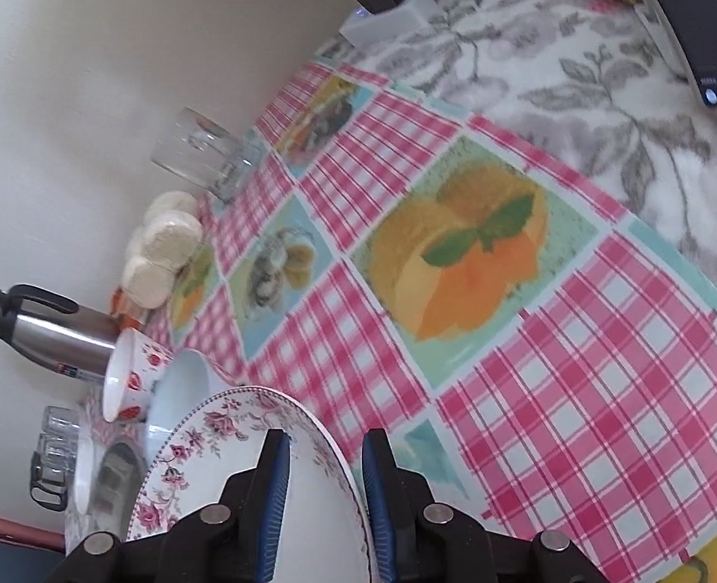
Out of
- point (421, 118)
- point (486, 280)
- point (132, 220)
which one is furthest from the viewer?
point (132, 220)

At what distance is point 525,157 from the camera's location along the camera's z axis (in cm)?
19.8

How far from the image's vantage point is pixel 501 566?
0.061 m

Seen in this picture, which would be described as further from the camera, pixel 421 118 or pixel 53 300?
pixel 53 300

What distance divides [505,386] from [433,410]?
39mm

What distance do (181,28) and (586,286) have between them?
0.596 meters

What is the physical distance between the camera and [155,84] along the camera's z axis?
0.471 metres

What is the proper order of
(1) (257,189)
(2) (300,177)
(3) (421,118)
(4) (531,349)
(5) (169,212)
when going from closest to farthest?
1. (4) (531,349)
2. (3) (421,118)
3. (2) (300,177)
4. (1) (257,189)
5. (5) (169,212)

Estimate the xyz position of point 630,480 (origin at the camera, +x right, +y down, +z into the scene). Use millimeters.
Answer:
(107, 67, 108)

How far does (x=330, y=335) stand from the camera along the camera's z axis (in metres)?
0.251

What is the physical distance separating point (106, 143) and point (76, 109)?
3.24 inches

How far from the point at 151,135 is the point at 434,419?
23.10 inches

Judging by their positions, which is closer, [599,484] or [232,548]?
[232,548]

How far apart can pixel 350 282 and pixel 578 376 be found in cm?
15.6

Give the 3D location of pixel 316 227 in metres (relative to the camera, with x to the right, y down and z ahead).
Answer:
(-0.033, -0.052, 0.309)

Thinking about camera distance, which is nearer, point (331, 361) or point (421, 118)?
point (331, 361)

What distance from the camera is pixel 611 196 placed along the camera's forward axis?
0.156 metres

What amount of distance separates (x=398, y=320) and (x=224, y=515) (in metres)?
0.160

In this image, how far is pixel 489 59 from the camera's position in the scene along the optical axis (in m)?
0.249

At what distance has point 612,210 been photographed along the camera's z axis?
0.505ft

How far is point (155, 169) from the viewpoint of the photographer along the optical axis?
0.554m

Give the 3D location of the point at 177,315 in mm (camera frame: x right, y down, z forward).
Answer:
(-229, 26, 453)

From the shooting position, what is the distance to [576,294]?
6.09 inches
